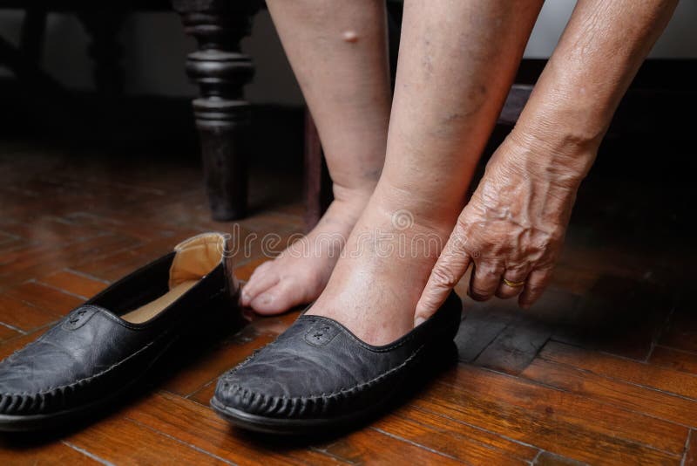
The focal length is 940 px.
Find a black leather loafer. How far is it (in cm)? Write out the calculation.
Pixel: (328, 375)
Edge pixels: (214, 408), (455, 333)
Size in pixels = sqrt((455 - 214)**2 + (408 - 333)**2) = 252 px
Actual size ~ 20.0 cm
Depth = focal length * actual size / size in pixels = 940 * 20.0 / 252 = 74.6 cm
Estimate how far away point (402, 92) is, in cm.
78.3
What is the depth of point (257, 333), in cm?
91.5
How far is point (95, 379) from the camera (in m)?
0.74
